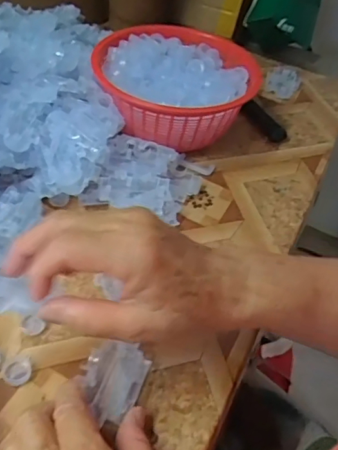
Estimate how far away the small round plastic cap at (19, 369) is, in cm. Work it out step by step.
Edge pixels: (18, 356), (18, 386)
True span ~ 2.3 cm
Apparent span = 386 - 356 = 30 px
Focal length ~ 480 px
Depth = focal length * true span / apparent span = 480 * 2.3 / 30 = 36.8 cm
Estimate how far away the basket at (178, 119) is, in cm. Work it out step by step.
Edge pixels: (93, 73), (262, 74)
True span ~ 20.2 cm
Apparent span = sqrt((262 - 93)**2 + (74 - 73)**2) = 169 px
Depth = focal length * true span / apparent span = 480 * 20.2 / 169 = 57.4 cm
